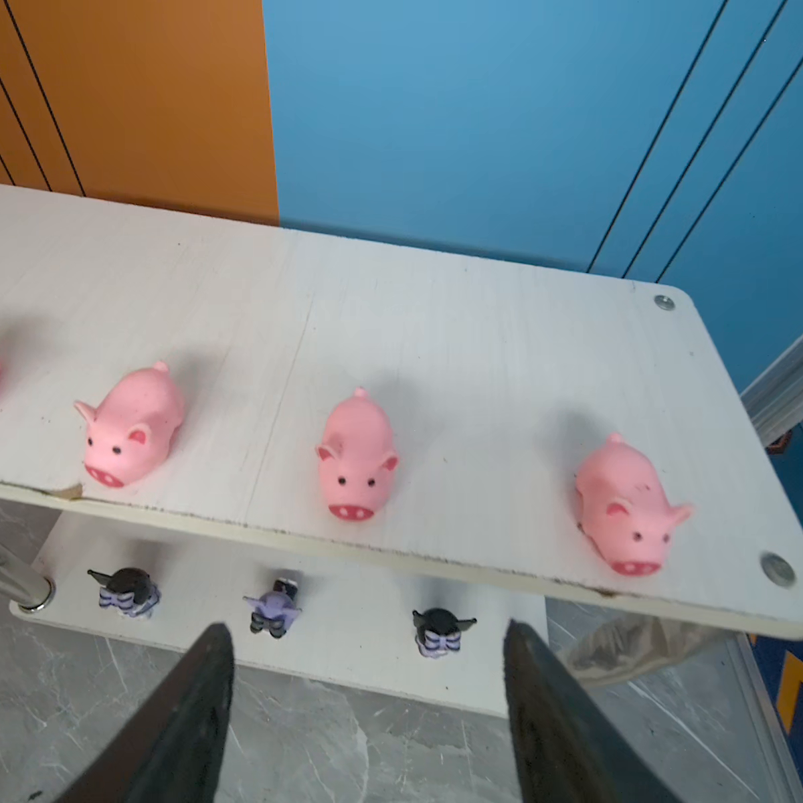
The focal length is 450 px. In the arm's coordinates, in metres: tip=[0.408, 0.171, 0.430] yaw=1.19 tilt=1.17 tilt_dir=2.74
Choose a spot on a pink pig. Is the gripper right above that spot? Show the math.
Pink pig: at (629, 522)
Spot straight below the gripper: (338, 760)
Offset right in the image ≈ 0.100 m
Offset up in the image ≈ 0.048 m
Image right, in the arm's axes = (cos(yaw), sin(yaw)) = (cos(1.19), sin(1.19)) = (0.372, 0.928)
Image up, in the arm's axes = (-sin(yaw), cos(yaw)) = (-0.928, 0.372)
Move = offset right × image right + offset up × image up = 0.100 × (0.372, 0.928) + 0.048 × (-0.928, 0.372) = (-0.007, 0.111) m
New position = tip + move = (0.408, 0.171) + (-0.007, 0.111) = (0.401, 0.282) m
Length of the move = √((-0.007)² + 0.111²) = 0.111 m
Lined up (within 0.02 m)? 0.111 ≥ 0.02, so no
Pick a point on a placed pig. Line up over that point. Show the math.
Placed pig: at (357, 450)
Spot straight below the gripper: (338, 760)
Offset right in the image ≈ 0.000 m
Offset up in the image ≈ 0.073 m
Image right, in the arm's axes = (cos(yaw), sin(yaw)) = (cos(1.19), sin(1.19)) = (0.372, 0.928)
Image up, in the arm's axes = (-sin(yaw), cos(yaw)) = (-0.928, 0.372)
Move = offset right × image right + offset up × image up = 0.000 × (0.372, 0.928) + 0.073 × (-0.928, 0.372) = (-0.068, 0.027) m
New position = tip + move = (0.408, 0.171) + (-0.068, 0.027) = (0.340, 0.198) m
Length of the move = √((-0.068)² + 0.027²) = 0.073 m
Lined up before moving (within 0.02 m)? 0.073 ≥ 0.02, so no
